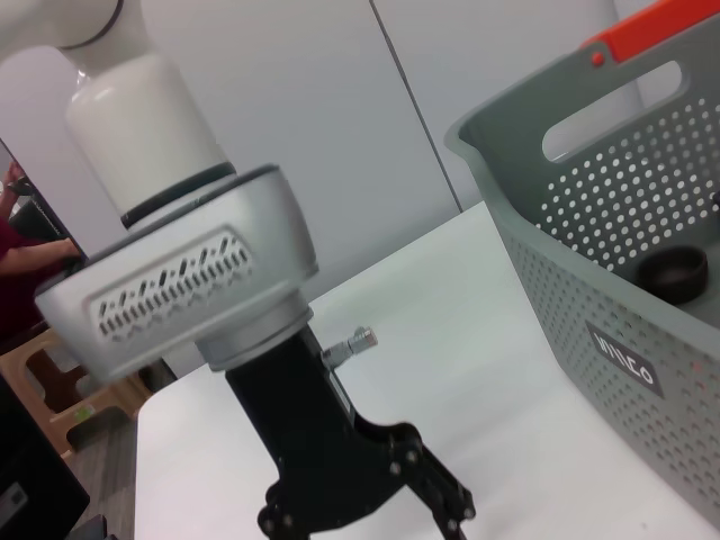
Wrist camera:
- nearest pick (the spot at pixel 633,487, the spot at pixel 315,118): spot at pixel 633,487
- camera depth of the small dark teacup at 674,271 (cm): 49.0
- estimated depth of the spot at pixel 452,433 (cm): 48.4
